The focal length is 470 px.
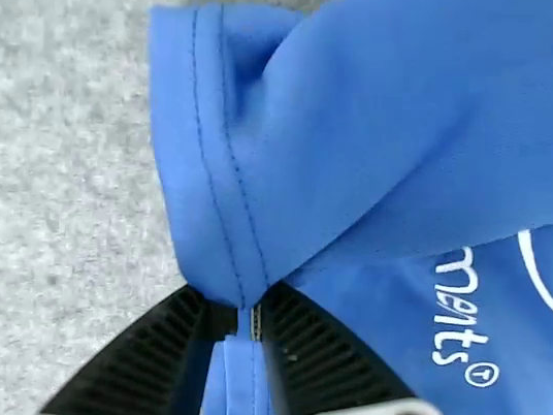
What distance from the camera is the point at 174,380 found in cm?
8.7

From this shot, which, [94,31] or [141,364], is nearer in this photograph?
[141,364]

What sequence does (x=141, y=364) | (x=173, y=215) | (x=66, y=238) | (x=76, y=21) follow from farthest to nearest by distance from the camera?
1. (x=66, y=238)
2. (x=76, y=21)
3. (x=173, y=215)
4. (x=141, y=364)

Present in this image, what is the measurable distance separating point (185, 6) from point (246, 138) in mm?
51

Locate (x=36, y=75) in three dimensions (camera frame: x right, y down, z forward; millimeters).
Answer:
(-71, -39, 137)

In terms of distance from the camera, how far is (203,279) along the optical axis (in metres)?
0.116

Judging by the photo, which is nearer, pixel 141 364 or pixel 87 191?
pixel 141 364

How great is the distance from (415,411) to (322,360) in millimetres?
21

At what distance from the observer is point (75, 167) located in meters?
0.148

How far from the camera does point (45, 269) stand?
162mm

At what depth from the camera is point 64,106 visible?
141 mm

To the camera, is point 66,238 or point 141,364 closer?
point 141,364

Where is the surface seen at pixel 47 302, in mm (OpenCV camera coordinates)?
(-82, 34, 167)

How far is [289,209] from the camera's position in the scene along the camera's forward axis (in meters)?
0.114

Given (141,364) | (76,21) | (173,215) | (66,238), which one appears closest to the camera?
(141,364)

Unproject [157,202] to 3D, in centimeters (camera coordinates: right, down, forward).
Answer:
(-3.9, -0.2, 15.3)

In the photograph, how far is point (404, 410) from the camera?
77 mm

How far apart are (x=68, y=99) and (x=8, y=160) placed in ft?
0.095

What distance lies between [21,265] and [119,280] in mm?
34

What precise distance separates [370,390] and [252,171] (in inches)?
2.06

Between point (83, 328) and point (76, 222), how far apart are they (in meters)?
0.043

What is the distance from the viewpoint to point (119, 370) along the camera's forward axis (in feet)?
0.291

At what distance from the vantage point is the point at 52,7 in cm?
13.0
